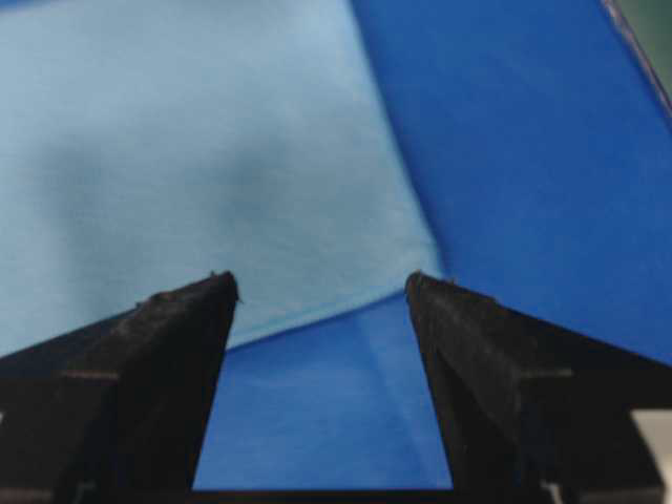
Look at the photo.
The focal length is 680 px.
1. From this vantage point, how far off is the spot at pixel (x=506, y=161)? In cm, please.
Estimated at 28.8 centimeters.
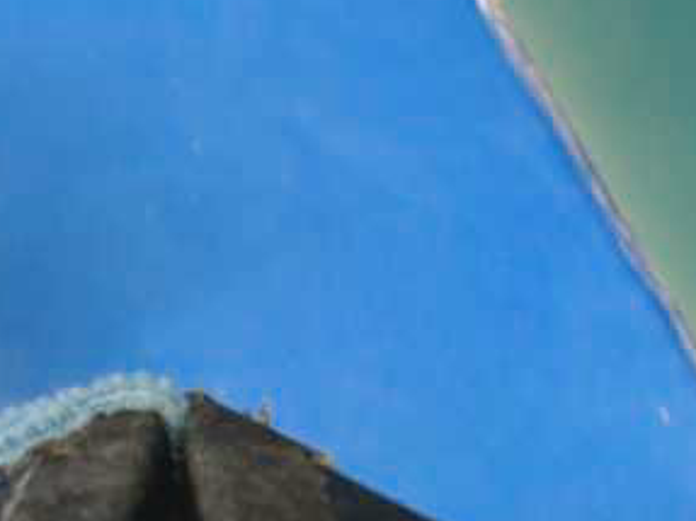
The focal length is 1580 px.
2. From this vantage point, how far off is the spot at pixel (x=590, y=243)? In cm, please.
Estimated at 37.0 centimeters.
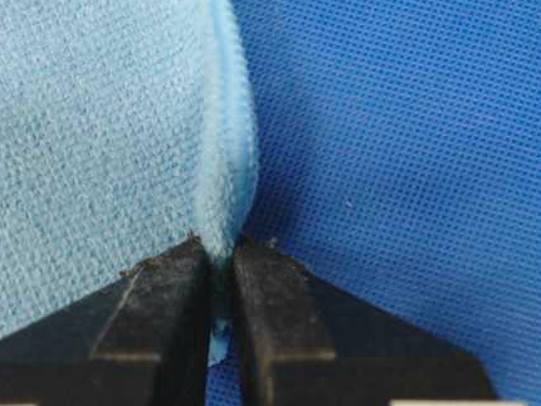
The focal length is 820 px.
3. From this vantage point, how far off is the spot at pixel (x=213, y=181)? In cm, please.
Estimated at 14.8 centimeters.
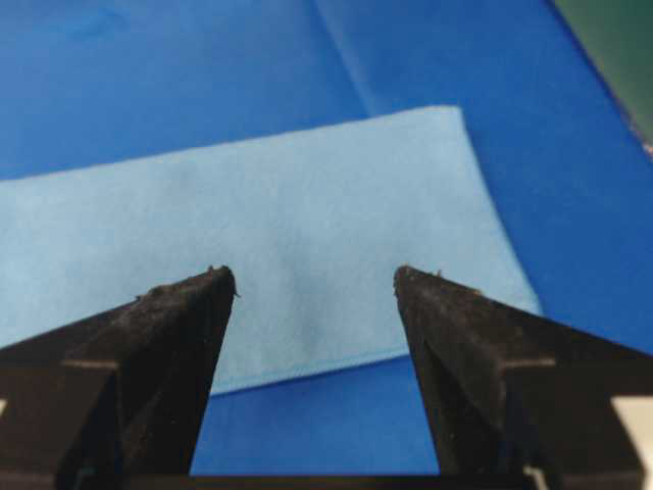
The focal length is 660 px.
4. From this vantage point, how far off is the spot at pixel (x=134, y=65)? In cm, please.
Estimated at 43.5 centimeters.
